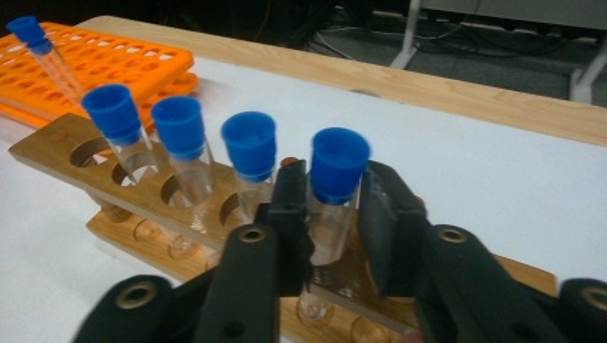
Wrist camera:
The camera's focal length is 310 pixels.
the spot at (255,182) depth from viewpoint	87 mm
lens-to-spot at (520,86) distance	1389 mm
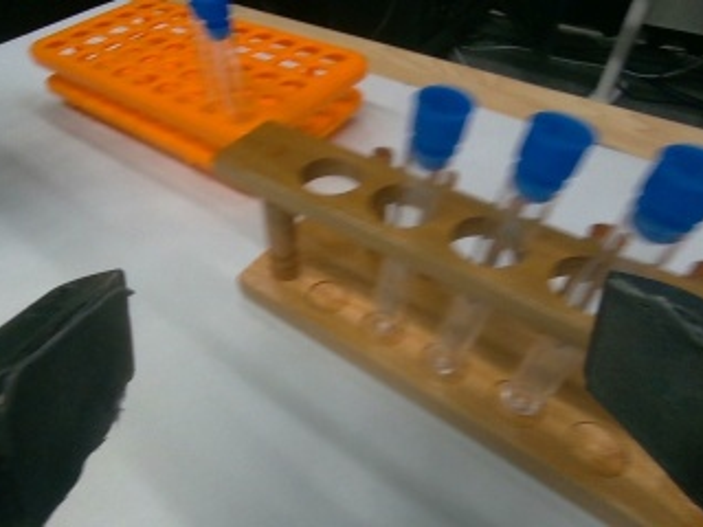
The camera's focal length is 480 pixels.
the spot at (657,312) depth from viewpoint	76 mm
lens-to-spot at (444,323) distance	182 mm
